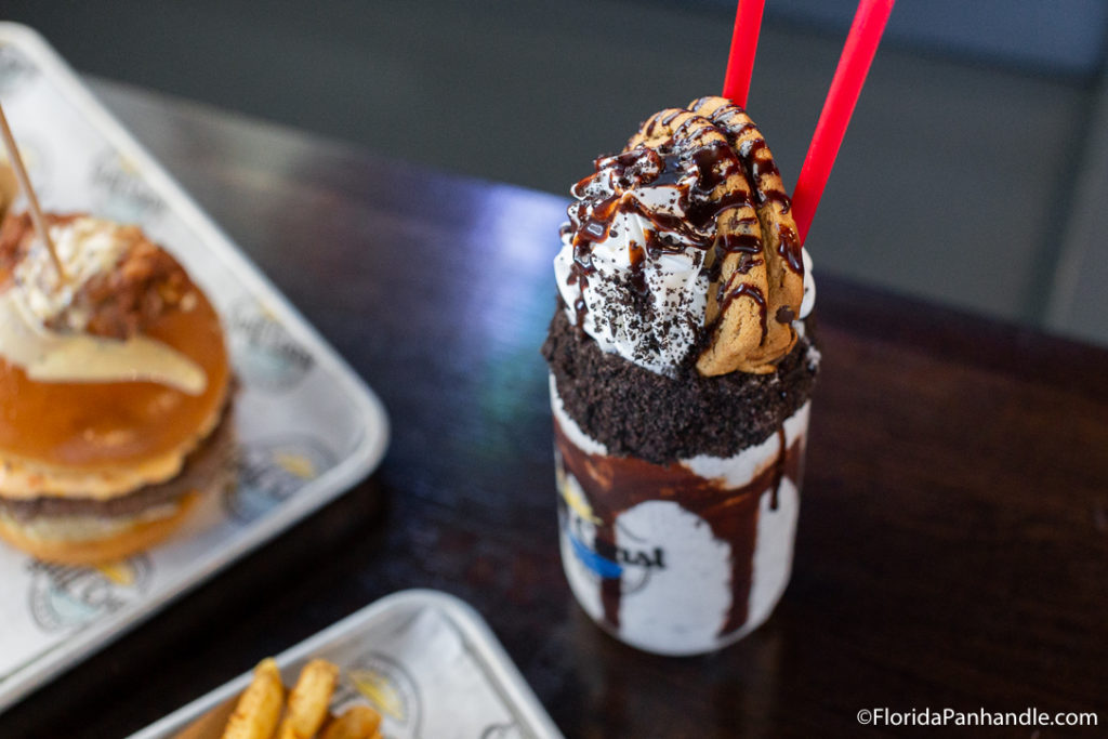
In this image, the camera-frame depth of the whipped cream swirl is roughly 51.4 cm.
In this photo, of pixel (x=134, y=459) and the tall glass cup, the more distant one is pixel (x=134, y=459).
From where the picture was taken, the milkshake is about 53.0 cm away.
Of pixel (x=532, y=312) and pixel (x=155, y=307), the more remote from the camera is pixel (x=532, y=312).
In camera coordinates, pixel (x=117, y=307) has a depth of 65.5 cm.
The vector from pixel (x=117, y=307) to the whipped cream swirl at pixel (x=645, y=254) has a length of 25.2 cm.
